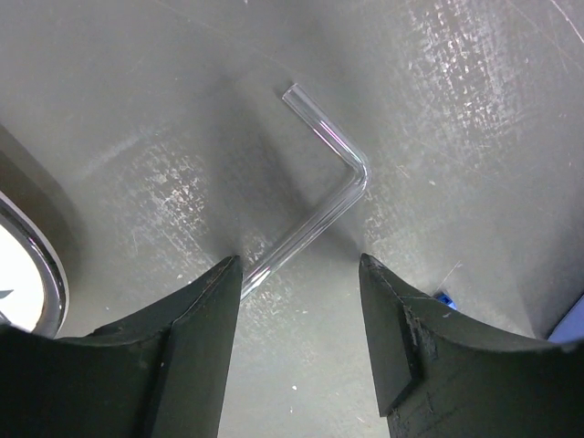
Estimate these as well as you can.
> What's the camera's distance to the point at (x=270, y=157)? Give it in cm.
13.1 cm.
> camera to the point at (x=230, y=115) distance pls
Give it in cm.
12.3 cm.
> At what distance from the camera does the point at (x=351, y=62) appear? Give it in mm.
117 mm.
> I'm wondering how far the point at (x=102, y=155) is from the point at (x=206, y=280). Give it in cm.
6.0 cm.
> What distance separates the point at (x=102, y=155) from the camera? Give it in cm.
12.7 cm.
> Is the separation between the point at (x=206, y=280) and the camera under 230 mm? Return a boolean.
True
